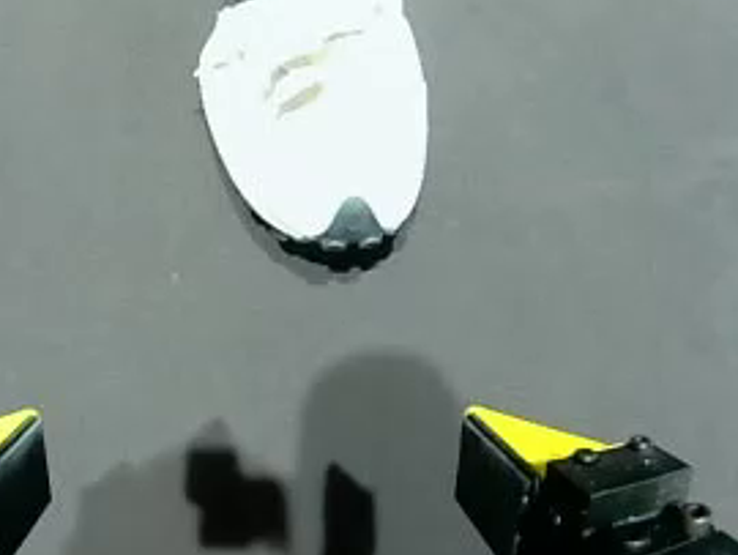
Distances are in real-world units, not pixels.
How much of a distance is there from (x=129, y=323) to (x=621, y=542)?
233 mm

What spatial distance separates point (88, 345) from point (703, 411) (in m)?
0.321

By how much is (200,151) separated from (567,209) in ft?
0.649

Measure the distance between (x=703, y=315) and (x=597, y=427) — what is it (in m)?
0.097

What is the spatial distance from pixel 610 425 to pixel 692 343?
0.072 metres

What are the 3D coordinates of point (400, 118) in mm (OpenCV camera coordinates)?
(14, -65, 234)

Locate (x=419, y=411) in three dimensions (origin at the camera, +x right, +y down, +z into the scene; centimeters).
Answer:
(2.4, 6.1, 25.9)

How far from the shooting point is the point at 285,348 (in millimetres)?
259

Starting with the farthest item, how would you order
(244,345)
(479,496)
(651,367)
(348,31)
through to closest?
1. (651,367)
2. (244,345)
3. (348,31)
4. (479,496)

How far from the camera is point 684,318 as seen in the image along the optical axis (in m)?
0.292

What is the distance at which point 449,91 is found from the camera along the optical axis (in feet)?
1.034

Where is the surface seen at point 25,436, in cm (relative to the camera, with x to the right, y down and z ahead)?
(-6.2, 3.2, 9.2)

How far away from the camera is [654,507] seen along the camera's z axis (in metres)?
0.080

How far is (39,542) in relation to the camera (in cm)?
21.3

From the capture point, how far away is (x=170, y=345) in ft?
0.826

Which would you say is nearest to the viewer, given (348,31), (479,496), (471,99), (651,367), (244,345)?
(479,496)

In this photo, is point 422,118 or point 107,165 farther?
point 107,165

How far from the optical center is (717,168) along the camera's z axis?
1.080 feet

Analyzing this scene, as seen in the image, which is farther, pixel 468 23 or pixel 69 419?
pixel 468 23

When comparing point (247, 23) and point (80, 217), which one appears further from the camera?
point (80, 217)

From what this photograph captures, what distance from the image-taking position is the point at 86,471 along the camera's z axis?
22.8cm

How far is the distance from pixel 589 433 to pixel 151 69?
0.998 ft

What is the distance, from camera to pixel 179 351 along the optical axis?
0.251m
